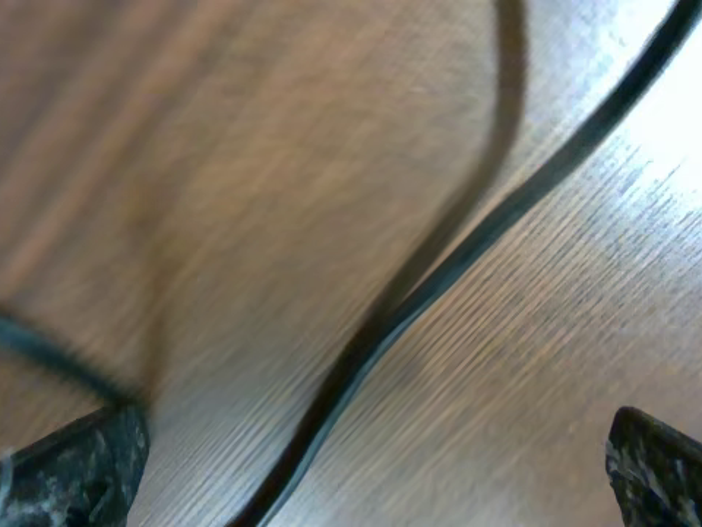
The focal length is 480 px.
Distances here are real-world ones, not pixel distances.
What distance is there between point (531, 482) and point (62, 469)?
0.13m

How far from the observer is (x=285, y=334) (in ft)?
0.41

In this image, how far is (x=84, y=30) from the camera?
0.10 m

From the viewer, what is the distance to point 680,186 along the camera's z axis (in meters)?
0.12

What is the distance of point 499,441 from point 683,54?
116 mm

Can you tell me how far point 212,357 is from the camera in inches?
5.01

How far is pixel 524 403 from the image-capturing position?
0.455ft

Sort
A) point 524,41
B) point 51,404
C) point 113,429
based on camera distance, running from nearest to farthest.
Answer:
point 113,429 → point 524,41 → point 51,404

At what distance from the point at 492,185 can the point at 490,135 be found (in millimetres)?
12

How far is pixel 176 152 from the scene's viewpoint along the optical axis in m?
0.11

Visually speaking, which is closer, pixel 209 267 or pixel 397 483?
pixel 209 267

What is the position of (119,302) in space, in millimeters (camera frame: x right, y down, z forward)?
(-57, 10, 121)

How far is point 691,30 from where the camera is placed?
0.11 meters

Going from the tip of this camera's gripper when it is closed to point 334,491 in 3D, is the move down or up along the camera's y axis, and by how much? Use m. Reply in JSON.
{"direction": "down", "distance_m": 0.034}

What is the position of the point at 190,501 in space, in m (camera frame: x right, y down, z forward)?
(-0.046, 0.069, 0.141)

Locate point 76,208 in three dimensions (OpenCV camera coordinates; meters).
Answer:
(-0.063, -0.013, 0.113)

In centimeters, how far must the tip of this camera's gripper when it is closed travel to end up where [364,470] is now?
5.5

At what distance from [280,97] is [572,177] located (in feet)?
0.25

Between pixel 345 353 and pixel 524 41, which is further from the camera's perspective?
pixel 345 353

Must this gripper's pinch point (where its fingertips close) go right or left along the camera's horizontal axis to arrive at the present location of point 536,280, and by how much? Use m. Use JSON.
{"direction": "right", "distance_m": 0.045}

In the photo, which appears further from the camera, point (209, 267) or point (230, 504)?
point (230, 504)

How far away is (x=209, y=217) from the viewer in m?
0.12

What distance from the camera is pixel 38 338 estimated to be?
0.402ft

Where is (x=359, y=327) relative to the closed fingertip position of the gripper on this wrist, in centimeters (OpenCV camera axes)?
(-0.3, -1.7, 3.3)

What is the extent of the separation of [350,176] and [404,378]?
58 mm

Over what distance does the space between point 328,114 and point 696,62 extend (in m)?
0.09

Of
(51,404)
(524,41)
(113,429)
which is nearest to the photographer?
(113,429)
